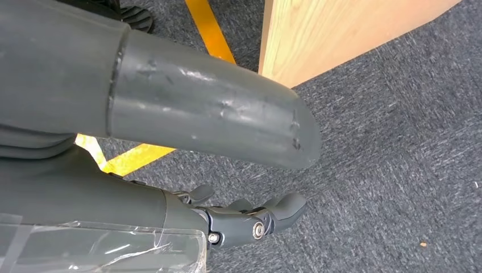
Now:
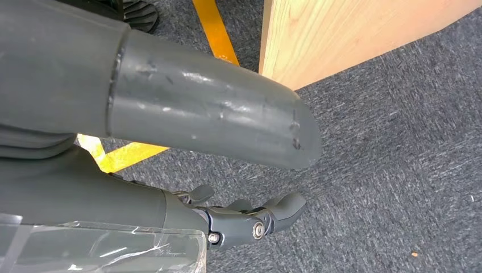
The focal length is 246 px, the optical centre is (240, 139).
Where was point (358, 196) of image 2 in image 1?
[363, 189]
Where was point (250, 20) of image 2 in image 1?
[245, 20]
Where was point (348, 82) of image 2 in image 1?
[345, 76]
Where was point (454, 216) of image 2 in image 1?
[460, 204]
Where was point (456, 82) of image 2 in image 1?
[452, 70]
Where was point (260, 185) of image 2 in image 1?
[264, 184]
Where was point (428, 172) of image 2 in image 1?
[431, 161]
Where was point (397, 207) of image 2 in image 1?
[402, 198]
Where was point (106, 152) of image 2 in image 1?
[107, 160]
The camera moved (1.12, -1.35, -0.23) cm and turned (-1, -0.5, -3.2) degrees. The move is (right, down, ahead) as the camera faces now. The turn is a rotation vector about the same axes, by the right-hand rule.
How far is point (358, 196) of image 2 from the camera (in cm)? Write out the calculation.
Same point in image 1: (363, 189)
Lens distortion: small
Corrected for the turn = (363, 189) rotated by (1, 0.5, 3.2) degrees = (362, 192)
Shift in x = 362 - 358 = 4 px, too small to triangulate
Estimated depth ≈ 72.9 cm
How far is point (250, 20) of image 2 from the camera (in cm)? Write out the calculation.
Same point in image 1: (245, 20)
Lens distortion: small
Corrected for the turn = (245, 20) rotated by (1, 0.5, 3.2) degrees = (254, 15)
Shift in y = 15 - 20 = -5 px, too small to triangulate
Estimated depth ≈ 73.5 cm
